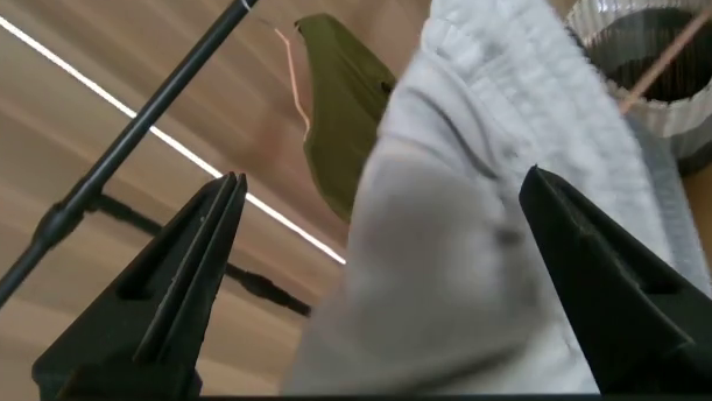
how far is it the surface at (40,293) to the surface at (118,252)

13.5cm.

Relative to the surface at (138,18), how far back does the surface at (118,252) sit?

10.6cm.

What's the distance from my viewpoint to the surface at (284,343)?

101.3cm.

